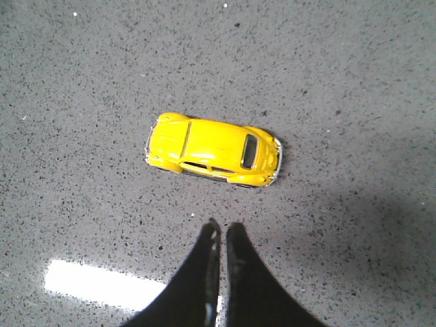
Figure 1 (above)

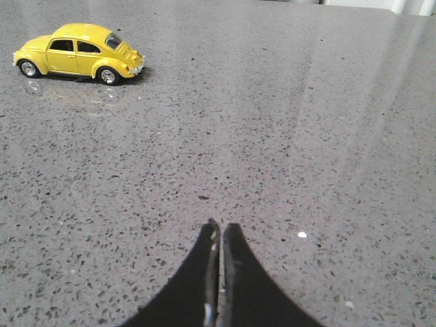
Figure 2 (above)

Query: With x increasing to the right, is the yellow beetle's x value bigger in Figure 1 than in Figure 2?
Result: yes
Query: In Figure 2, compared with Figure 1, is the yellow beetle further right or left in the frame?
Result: left
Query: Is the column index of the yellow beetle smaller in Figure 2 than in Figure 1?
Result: yes
